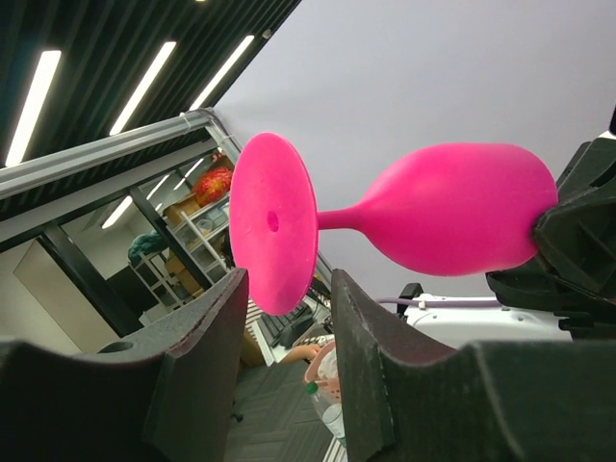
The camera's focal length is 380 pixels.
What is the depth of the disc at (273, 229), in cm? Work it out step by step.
Physical size ≈ 7.3 cm
Endpoints: (273, 134), (273, 314)
Apparent size = 314 - 134 = 180 px
Distance = focal length · physical size / apparent size = 380 · 7.3 / 180 = 15.4 cm
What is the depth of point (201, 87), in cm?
374.2
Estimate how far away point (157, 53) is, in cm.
272.4
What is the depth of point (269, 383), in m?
3.69
